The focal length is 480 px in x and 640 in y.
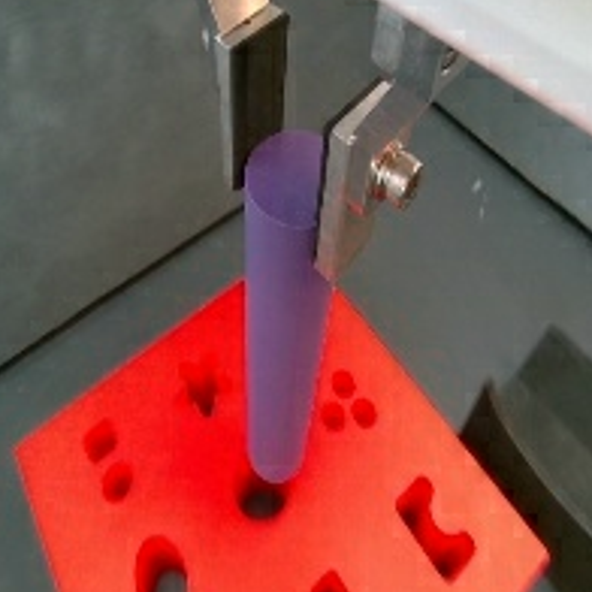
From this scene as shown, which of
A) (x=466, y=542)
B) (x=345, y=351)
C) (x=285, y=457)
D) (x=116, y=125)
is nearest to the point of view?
(x=285, y=457)

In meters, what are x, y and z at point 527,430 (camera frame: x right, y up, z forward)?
(0.169, -0.074, 0.357)

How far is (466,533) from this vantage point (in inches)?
10.88

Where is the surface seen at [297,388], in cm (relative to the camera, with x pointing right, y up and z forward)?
(0.0, -2.8, 19.1)

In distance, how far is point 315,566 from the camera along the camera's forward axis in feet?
0.862

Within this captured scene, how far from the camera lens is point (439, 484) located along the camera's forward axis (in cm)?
28.9

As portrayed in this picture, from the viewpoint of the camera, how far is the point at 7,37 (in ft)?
1.159

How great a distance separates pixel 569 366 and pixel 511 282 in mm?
89

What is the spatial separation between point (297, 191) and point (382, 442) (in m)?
0.191

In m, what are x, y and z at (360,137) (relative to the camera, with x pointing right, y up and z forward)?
(0.015, 0.028, 0.111)

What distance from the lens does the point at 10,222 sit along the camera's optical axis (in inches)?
14.17

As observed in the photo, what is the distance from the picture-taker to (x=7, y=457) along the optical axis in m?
0.333

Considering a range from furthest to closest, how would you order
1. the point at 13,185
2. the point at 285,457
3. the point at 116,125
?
the point at 116,125 > the point at 13,185 > the point at 285,457

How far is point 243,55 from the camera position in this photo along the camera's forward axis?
0.131m

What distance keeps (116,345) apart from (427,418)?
246 millimetres

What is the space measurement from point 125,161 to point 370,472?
0.280 metres

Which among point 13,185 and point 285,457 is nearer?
point 285,457

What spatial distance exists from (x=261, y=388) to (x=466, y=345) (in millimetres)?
255

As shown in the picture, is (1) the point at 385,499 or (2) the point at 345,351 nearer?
(1) the point at 385,499

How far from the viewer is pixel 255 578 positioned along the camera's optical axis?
258 mm

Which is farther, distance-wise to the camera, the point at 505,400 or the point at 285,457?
the point at 505,400

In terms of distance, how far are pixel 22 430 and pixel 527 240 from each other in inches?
17.88

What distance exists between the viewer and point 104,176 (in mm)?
394
